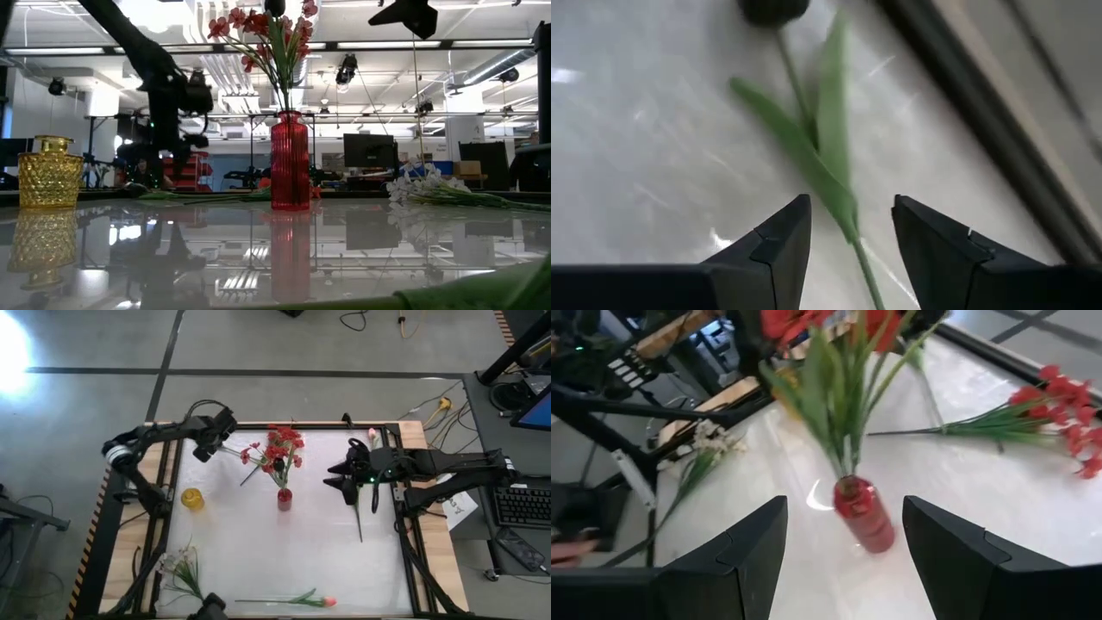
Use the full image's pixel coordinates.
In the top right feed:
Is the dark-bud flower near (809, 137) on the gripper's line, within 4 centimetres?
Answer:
Yes.
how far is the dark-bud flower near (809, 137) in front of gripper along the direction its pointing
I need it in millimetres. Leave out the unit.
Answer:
41
